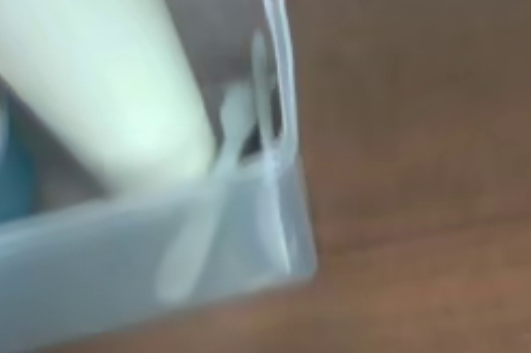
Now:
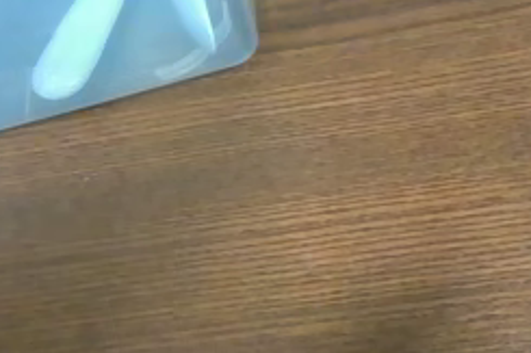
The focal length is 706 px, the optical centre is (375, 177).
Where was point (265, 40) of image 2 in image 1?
[321, 262]
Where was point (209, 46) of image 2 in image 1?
[285, 269]
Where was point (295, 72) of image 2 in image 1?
[345, 281]
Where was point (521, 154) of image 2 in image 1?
[508, 349]
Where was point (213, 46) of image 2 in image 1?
[288, 270]
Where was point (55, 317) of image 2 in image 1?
out of view
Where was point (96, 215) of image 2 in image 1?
out of view
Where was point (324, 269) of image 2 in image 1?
out of view
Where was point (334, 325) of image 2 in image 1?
out of view
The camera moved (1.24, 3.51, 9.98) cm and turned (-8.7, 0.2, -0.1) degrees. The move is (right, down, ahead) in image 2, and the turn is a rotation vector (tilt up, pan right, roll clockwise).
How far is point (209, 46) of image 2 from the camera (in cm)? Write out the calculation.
Same point in image 1: (285, 269)
Lens distortion: small
Corrected for the turn = (285, 269) rotated by (8.7, -0.2, 0.1) degrees = (283, 161)
Disparity in y = 161 - 46 = 115 px
Pixels from centre = 161 - 177 = -16 px
Depth = (focal length * move down - pixels from centre * move ahead) / disparity = (706 * 3.51 - (-16) * 9.98) / 115 = (2478.06 - (-159.68)) / 115 = 2637.74 / 115 = 22.9 cm
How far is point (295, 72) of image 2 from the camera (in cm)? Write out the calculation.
Same point in image 1: (345, 281)
Lens distortion: small
Corrected for the turn = (345, 281) rotated by (8.7, -0.2, 0.1) degrees = (343, 173)
Disparity in y = 173 - 72 = 101 px
Pixels from centre = 173 - 177 = -4 px
Depth = (focal length * move down - pixels from centre * move ahead) / disparity = (706 * 3.51 - (-4) * 9.98) / 101 = (2478.06 - (-39.92)) / 101 = 2517.98 / 101 = 24.9 cm
